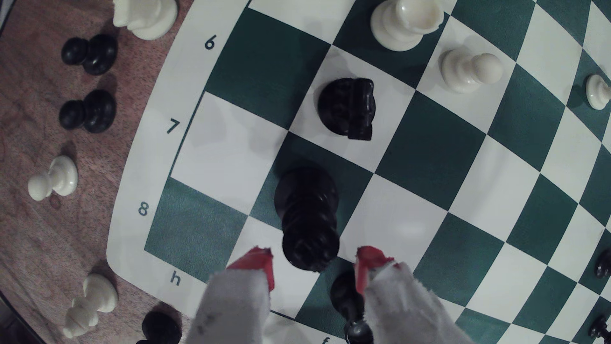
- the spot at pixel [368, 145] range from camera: 0.152 m
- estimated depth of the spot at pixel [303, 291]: 0.164 m
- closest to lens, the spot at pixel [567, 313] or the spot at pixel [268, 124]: the spot at pixel [268, 124]
